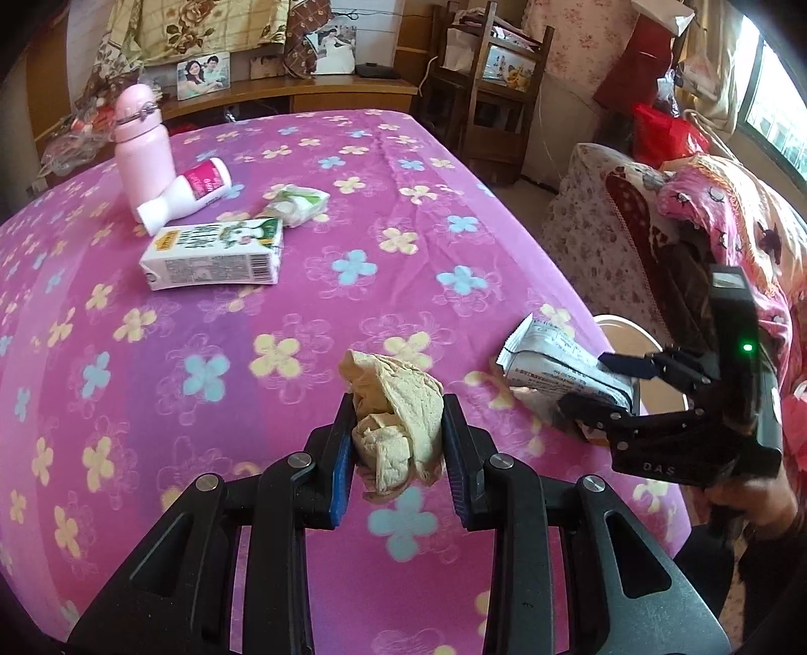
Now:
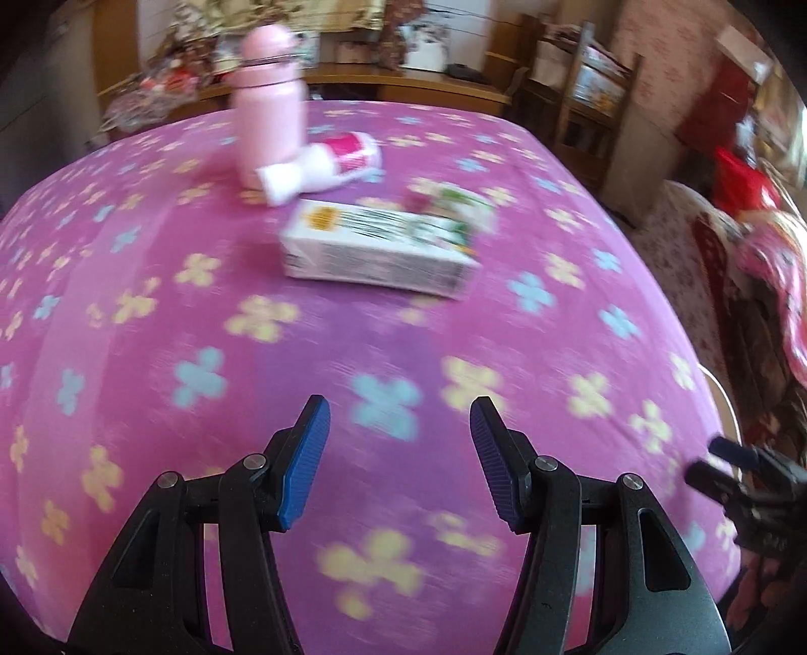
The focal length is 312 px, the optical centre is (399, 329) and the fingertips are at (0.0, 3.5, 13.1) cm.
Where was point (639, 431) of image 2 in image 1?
[479, 387]
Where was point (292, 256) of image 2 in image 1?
[150, 274]
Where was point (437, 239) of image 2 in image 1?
[243, 238]
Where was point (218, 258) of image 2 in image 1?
[112, 285]
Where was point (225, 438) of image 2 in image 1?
[110, 414]
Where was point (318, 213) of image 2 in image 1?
[163, 237]
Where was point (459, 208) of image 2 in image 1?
[278, 206]
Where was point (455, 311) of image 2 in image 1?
[271, 295]
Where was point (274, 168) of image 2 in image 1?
[147, 204]
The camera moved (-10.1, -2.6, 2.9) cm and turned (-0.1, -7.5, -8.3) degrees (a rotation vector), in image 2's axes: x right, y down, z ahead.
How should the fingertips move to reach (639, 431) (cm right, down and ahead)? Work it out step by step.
In image 1: (479, 387)
Lens distortion: too large to triangulate
Depth by eye ≈ 16.8 cm
Right of the camera ≈ 17.6 cm
Down from the camera ≈ 7.5 cm
From the fingertips = (right, down, depth) - fingertips = (17.6, 7.5, 16.8) - (0.0, 3.5, 13.1) = (17.6, 4.0, 3.7) cm
Between the fingers? no
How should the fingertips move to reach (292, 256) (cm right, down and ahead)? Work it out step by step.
In image 1: (150, 274)
Lens distortion: too large to triangulate
Depth by eye ≈ 18.5 cm
Right of the camera ≈ -6.8 cm
Down from the camera ≈ -4.6 cm
From the fingertips = (right, down, depth) - fingertips = (-6.8, -4.6, 18.5) - (0.0, 3.5, 13.1) = (-6.8, -8.1, 5.4) cm
Between the fingers? no
